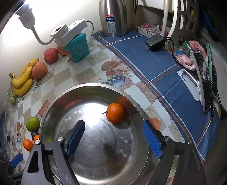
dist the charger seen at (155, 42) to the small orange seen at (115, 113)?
27.3 cm
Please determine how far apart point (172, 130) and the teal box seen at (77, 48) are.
34.3 cm
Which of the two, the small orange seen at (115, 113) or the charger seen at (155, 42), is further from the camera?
the charger
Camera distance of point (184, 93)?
17.9 cm
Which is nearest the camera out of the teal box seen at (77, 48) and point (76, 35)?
point (76, 35)
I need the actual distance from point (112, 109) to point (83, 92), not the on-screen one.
8.2 cm
